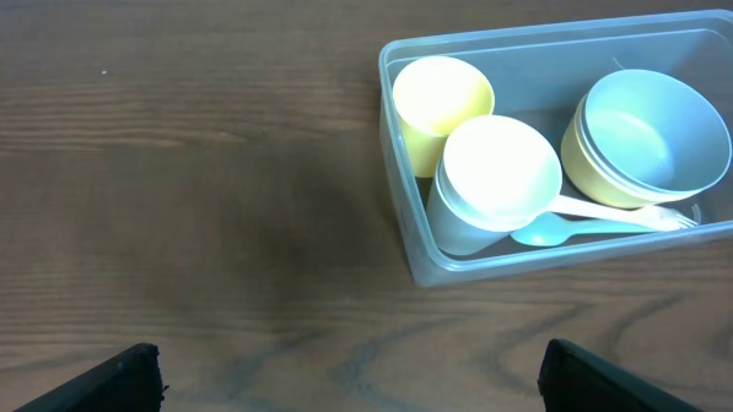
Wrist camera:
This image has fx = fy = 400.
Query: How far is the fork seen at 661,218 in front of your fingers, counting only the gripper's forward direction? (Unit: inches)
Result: The remaining forward travel before the fingers are even with the fork seen at 661,218 is 9.7 in.
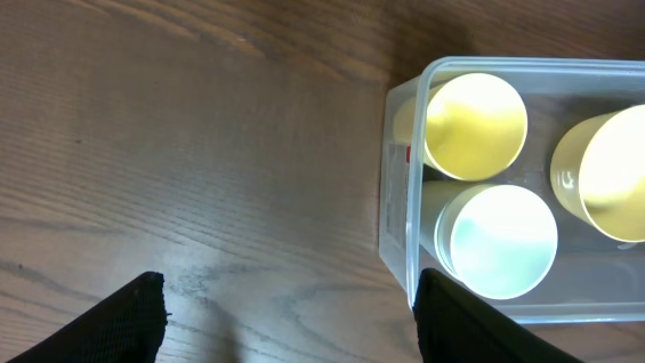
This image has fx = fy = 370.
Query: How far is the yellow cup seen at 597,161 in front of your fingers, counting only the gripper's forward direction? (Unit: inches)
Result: The remaining forward travel before the fingers are even with the yellow cup seen at 597,161 is 8.3 in.
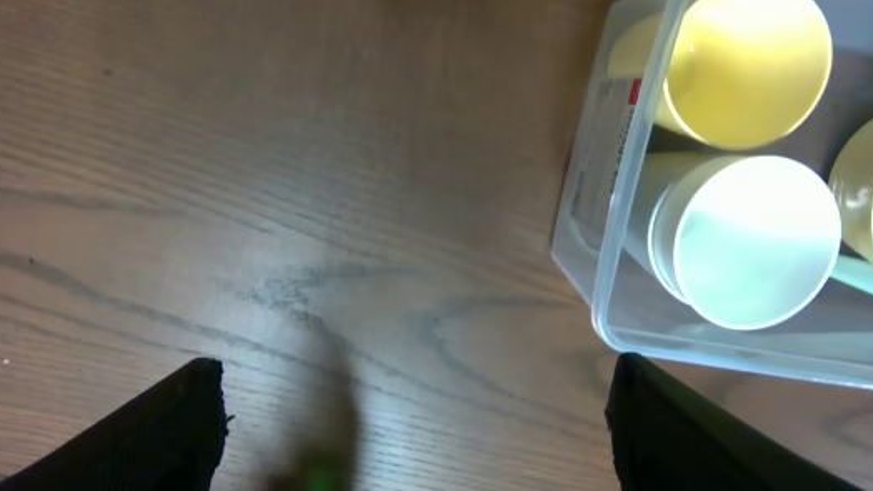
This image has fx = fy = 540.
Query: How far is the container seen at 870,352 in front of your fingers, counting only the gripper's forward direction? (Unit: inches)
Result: The remaining forward travel before the fingers are even with the container seen at 870,352 is 8.5 in.
